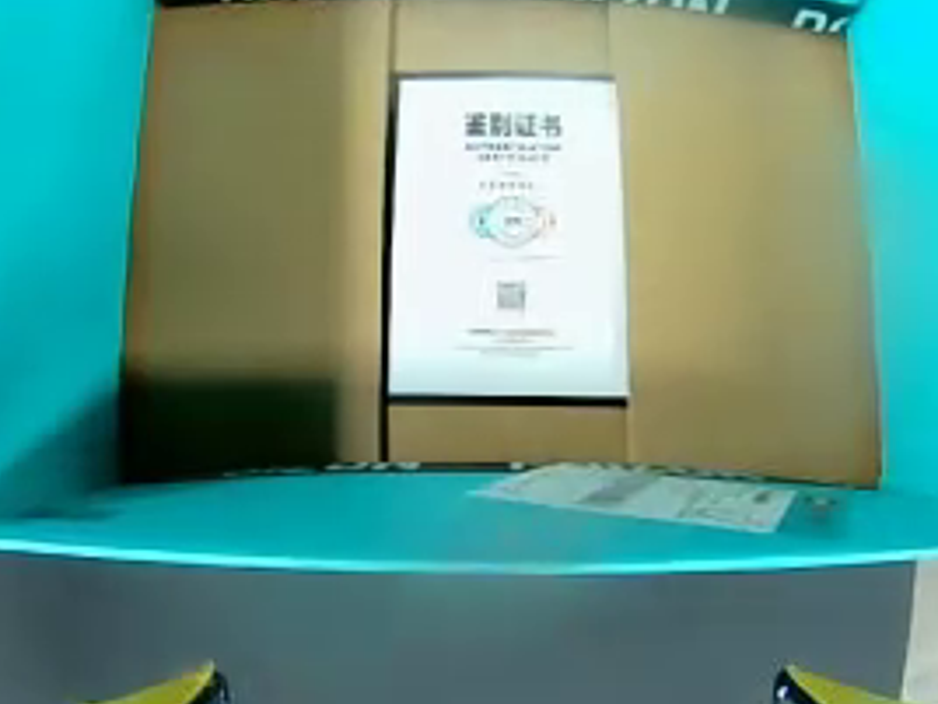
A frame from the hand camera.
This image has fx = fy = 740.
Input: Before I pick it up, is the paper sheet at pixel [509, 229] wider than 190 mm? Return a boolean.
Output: false
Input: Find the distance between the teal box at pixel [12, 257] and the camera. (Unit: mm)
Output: 237
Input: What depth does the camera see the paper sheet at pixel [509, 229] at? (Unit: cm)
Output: 35
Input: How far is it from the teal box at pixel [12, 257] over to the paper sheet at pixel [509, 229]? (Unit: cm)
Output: 23
